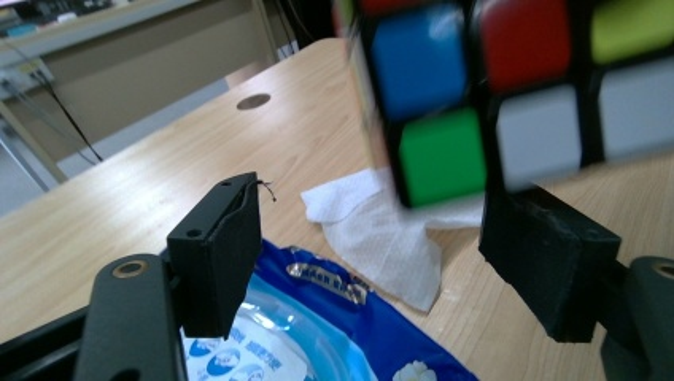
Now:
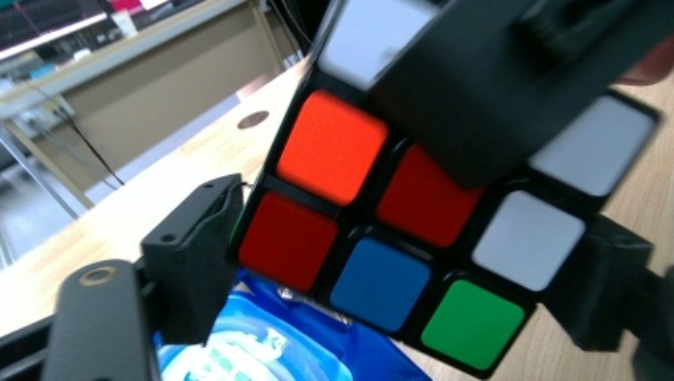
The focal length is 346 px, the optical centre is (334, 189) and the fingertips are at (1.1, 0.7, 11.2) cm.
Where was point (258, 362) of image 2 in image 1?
[269, 333]
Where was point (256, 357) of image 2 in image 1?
[267, 328]
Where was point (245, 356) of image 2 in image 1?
[256, 327]
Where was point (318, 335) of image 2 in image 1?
[328, 314]
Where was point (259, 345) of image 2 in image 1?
[270, 318]
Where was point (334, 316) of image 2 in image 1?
[344, 295]
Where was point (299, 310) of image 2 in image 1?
[307, 288]
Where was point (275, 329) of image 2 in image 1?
[285, 304]
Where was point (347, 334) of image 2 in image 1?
[357, 313]
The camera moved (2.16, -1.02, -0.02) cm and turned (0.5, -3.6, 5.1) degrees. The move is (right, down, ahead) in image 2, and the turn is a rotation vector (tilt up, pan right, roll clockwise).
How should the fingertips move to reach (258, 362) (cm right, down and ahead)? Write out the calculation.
In image 1: (269, 333)
Lens distortion: small
Corrected for the turn = (269, 333) rotated by (-0.5, 3.6, -5.1) degrees = (304, 340)
Parallax in x = 304 - 258 = 46 px
Pixels from centre = 304 - 334 = -30 px
Depth = (focal length × move right - pixels from centre × move ahead) / parallax = (346 × 2.16 - (-30) × (-0.02)) / 46 = (747.36 - 0.6) / 46 = 746.76 / 46 = 16.2 cm
Right of the camera = (x - centre x) × depth / focal length = (258 - 334) × 16.2 / 346 = -3.6 cm
Down from the camera = (y - centre y) × depth / focal length = (362 - 189) × 16.2 / 346 = 8.1 cm
Offset = (right, down, depth) - fingertips = (-3.6, 8.1, 16.2) - (1.1, 0.7, 11.2) = (-4.7, 7.4, 5.0) cm
Between the fingers? no
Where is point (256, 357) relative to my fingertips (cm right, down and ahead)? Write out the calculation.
In image 1: (267, 328)
Lens distortion: small
Corrected for the turn = (267, 328) rotated by (-0.5, 3.6, -5.1) degrees = (302, 335)
Parallax in x = 302 - 256 = 46 px
Pixels from centre = 302 - 334 = -32 px
Depth = (focal length × move right - pixels from centre × move ahead) / parallax = (346 × 2.16 - (-32) × (-0.02)) / 46 = (747.36 - 0.64) / 46 = 746.72 / 46 = 16.2 cm
Right of the camera = (x - centre x) × depth / focal length = (256 - 334) × 16.2 / 346 = -3.7 cm
Down from the camera = (y - centre y) × depth / focal length = (357 - 189) × 16.2 / 346 = 7.9 cm
Offset = (right, down, depth) - fingertips = (-3.7, 7.9, 16.2) - (1.1, 0.7, 11.2) = (-4.8, 7.2, 5.0) cm
Between the fingers? no
